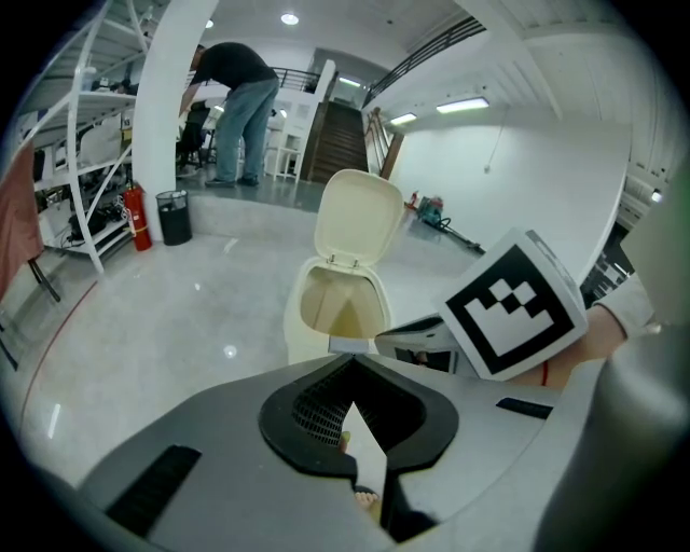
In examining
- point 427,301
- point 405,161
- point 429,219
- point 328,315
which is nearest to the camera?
point 328,315

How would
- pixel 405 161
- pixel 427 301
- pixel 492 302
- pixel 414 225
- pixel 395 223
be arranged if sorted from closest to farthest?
pixel 492 302
pixel 395 223
pixel 427 301
pixel 414 225
pixel 405 161

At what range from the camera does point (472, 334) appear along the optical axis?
75mm

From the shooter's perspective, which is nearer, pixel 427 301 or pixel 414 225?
pixel 427 301

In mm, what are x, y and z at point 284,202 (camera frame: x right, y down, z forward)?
(-487, -558, 1129)

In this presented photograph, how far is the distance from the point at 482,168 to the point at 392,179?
2.856 metres

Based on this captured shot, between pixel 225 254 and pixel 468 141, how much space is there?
3955 millimetres

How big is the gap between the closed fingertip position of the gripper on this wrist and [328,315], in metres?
0.472

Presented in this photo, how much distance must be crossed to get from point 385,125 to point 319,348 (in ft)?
20.713

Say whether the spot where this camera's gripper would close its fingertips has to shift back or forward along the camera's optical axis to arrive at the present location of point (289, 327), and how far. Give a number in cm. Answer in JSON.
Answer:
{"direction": "forward", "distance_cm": 14.2}

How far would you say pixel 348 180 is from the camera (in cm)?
31.0

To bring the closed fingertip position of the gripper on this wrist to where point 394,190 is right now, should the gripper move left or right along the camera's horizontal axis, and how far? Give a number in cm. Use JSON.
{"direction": "right", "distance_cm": 9.0}

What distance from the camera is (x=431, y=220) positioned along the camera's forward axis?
239.7cm

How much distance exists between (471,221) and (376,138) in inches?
109.72

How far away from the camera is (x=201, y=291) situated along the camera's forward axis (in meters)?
0.629

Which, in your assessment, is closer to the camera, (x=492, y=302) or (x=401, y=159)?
(x=492, y=302)

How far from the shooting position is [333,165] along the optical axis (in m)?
2.748

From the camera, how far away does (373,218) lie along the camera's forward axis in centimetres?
37.1

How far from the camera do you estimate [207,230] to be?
969 millimetres

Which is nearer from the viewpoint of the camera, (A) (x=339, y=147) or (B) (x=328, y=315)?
(B) (x=328, y=315)

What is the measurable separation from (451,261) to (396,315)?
3.926 feet

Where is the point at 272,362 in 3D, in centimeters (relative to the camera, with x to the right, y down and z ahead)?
(-27.5, 31.6, 51.8)

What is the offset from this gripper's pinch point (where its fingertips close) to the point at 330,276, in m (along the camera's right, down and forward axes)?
(-0.059, -0.051, 0.348)

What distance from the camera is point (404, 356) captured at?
14.0cm

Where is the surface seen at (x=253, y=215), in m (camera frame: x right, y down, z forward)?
(-0.657, -0.422, 1.005)

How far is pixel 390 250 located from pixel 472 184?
2249mm

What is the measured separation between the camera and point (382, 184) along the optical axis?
1.032ft
